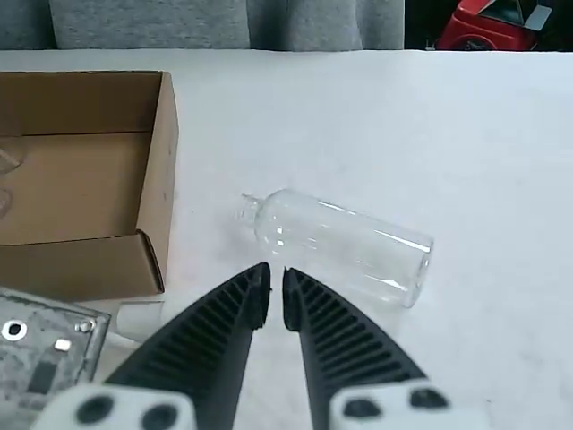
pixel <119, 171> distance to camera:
351 millimeters
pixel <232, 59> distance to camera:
496 millimeters
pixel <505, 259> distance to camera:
305 millimeters
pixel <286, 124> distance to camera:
413 millimeters
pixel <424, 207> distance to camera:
339 millimeters
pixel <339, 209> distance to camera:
323 millimeters
